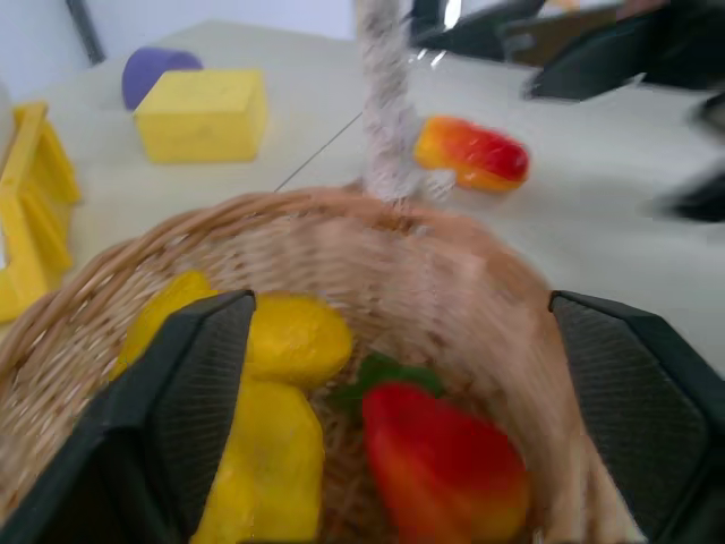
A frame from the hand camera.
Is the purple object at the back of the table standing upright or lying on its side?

Lying on its side

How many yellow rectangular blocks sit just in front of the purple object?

There is one yellow block in front of the purple object.

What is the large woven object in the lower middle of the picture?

A wicker basket

Depth estimate for the red-orange mango-like fruit at pixel 475,151, please. [centimeters]

35.8

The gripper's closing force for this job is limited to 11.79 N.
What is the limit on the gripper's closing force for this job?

The closing force is limited to 11.79 N.

Depth check: which is nearer the camera, the spot at 607,409 or the spot at 449,315?

spot at 607,409

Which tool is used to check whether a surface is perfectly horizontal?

A spirit level

Of the spot at 57,162 and the spot at 620,460, which is a longer way from the camera?

spot at 57,162

Camera-to-small red-and-yellow fruit at pixel 448,459 range in centimeters?

14.1

